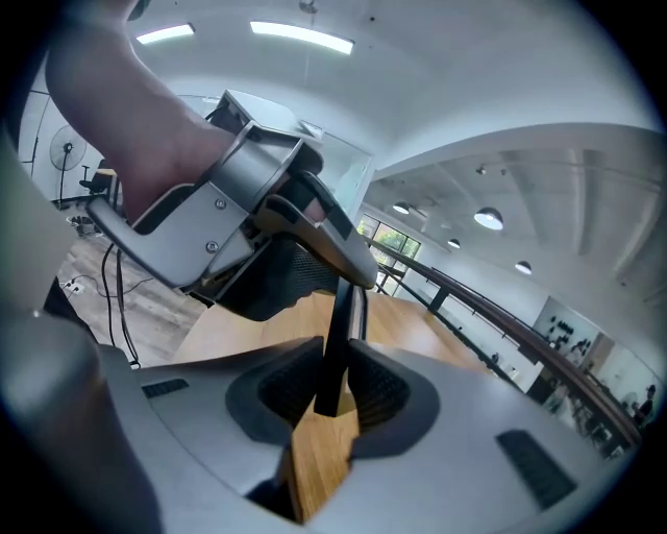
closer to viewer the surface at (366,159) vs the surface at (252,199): surface at (252,199)
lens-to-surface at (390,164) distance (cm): 207
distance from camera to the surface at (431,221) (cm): 497
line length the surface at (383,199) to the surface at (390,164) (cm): 264
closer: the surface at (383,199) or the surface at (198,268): surface at (198,268)
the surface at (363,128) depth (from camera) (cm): 209
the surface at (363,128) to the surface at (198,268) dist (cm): 304
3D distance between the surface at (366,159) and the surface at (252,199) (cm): 300
